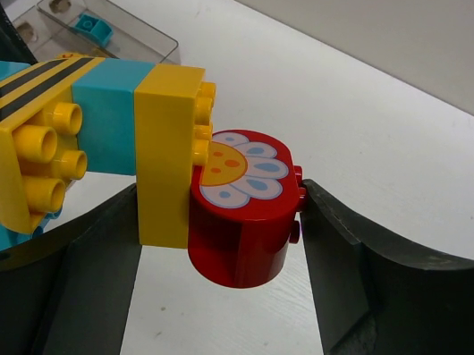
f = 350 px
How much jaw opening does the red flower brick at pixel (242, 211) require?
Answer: 35 mm
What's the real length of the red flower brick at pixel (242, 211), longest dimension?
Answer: 65 mm
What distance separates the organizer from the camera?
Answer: 579 mm
